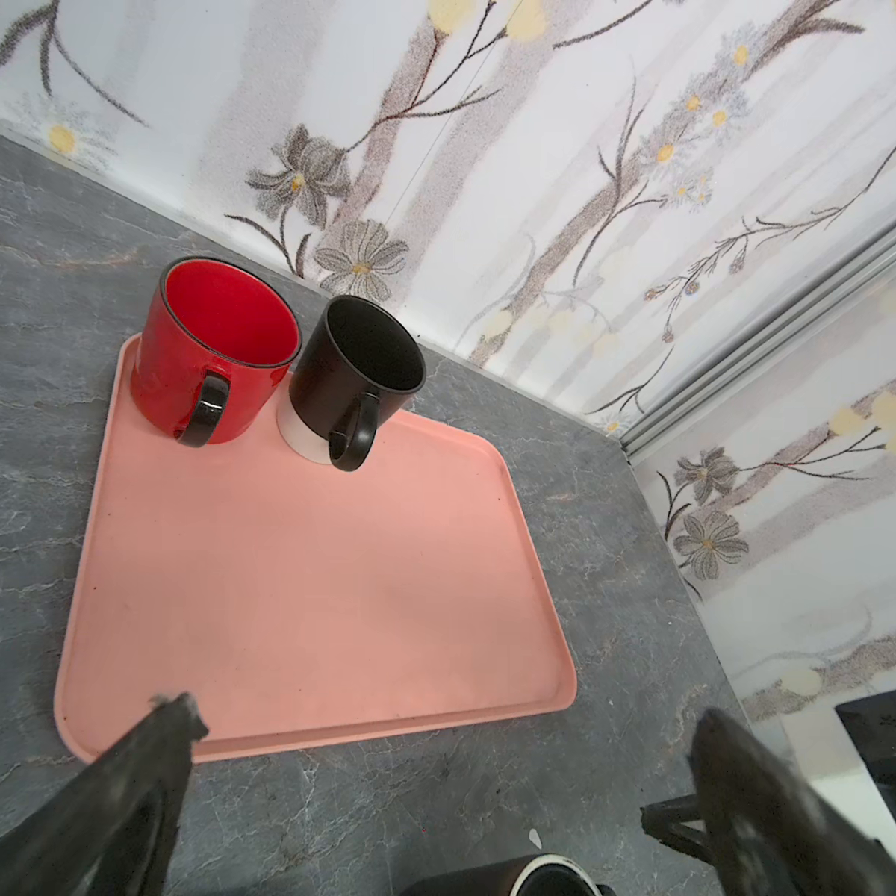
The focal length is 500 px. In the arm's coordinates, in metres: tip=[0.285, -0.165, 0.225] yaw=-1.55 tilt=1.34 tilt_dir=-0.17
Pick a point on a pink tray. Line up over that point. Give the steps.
Pink tray: pixel (343, 605)
Spot straight below the gripper: (119, 886)
Error right in the image ≈ 0.083 m
Error up in the image ≈ 0.147 m
Image right, in the arm's axes = (cos(yaw), sin(yaw)) = (cos(-1.55), sin(-1.55)) = (0.021, -1.000)
Image up, in the arm's axes = (-sin(yaw), cos(yaw)) = (1.000, 0.021)
Move = error right × image right + error up × image up = 0.083 × (0.021, -1.000) + 0.147 × (1.000, 0.021) = (0.149, -0.080) m
New position = tip + move = (0.285, -0.165) + (0.149, -0.080) = (0.434, -0.245) m
Distance to move = √(0.149² + (-0.080)²) = 0.169 m
Lined up to begin with (within 0.02 m)? 0.169 ≥ 0.02, so no
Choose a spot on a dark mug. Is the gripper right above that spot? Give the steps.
Dark mug: pixel (358, 378)
Spot straight below the gripper: (119, 886)
Error right in the image ≈ 0.022 m
Error up in the image ≈ 0.239 m
Image right, in the arm's axes = (cos(yaw), sin(yaw)) = (cos(-1.55), sin(-1.55)) = (0.021, -1.000)
Image up, in the arm's axes = (-sin(yaw), cos(yaw)) = (1.000, 0.021)
Move = error right × image right + error up × image up = 0.022 × (0.021, -1.000) + 0.239 × (1.000, 0.021) = (0.239, -0.017) m
New position = tip + move = (0.285, -0.165) + (0.239, -0.017) = (0.524, -0.182) m
Distance to move = √(0.239² + (-0.017)²) = 0.240 m
Lined up (within 0.02 m)? 0.240 ≥ 0.02, so no
